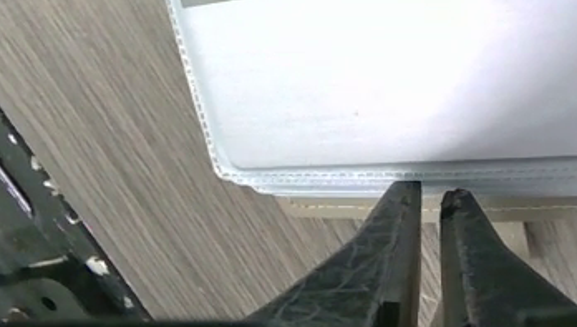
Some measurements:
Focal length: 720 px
> depth from camera for the spot at pixel (50, 185)
No need to be exact.
24 centimetres.
> depth from camera for the spot at pixel (282, 75)
No need to be exact.
14 centimetres.
> depth from camera for the spot at pixel (353, 117)
No need to be exact.
14 centimetres.
> depth from camera for the spot at pixel (295, 0)
No need to be exact.
13 centimetres.
